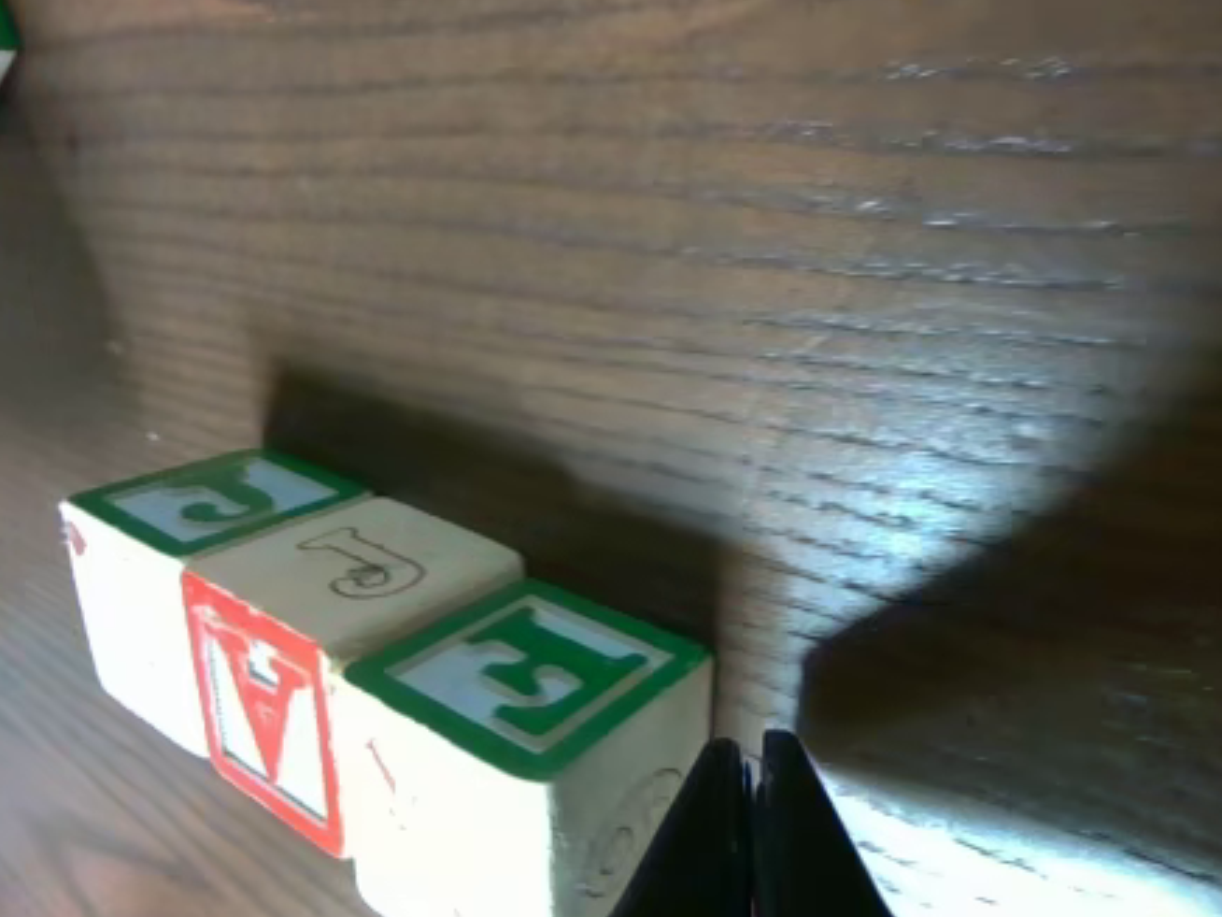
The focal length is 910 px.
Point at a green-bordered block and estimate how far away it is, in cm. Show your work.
Location: (172, 514)
Endpoints: (102, 680), (243, 451)
Apparent span = sqrt((243 - 102)**2 + (680 - 451)**2) = 269 px
True span ~ 3.7 cm
Distance from the camera = focal length * true span / apparent span = 910 * 3.7 / 269 = 12.5 cm
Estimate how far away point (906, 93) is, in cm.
7.7
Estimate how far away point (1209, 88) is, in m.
0.07
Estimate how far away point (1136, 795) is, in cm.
8.2
